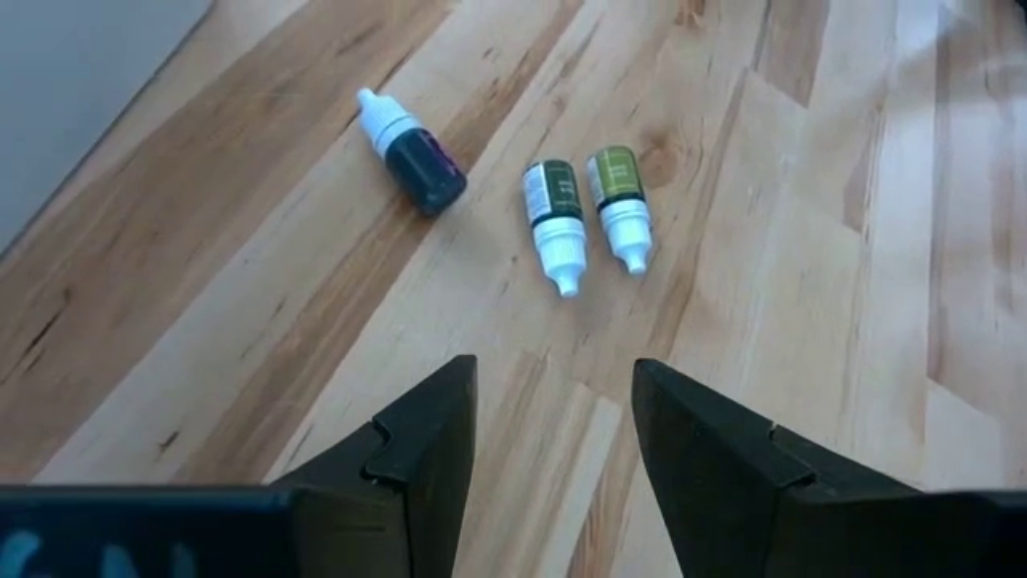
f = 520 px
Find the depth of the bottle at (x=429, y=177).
0.17 metres
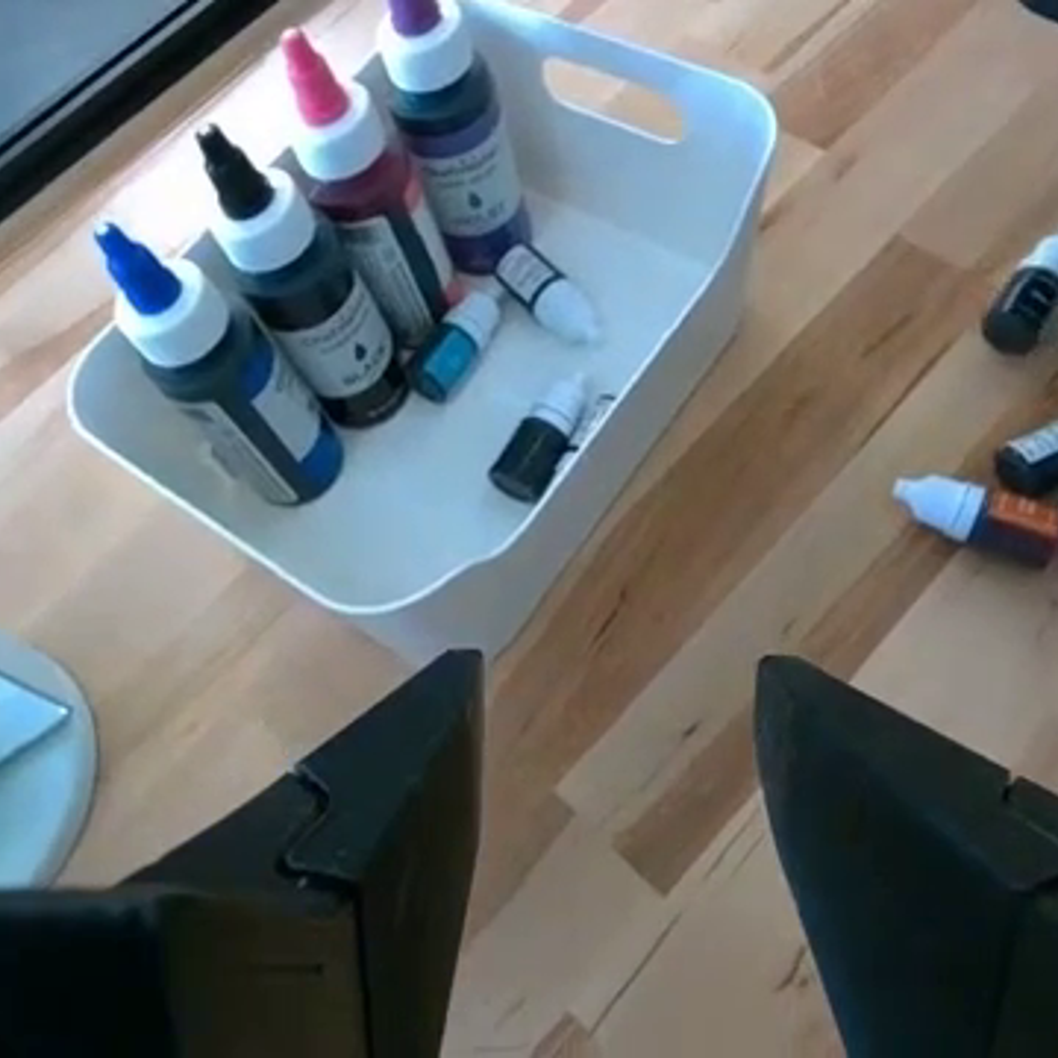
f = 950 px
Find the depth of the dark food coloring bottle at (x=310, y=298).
0.29 metres
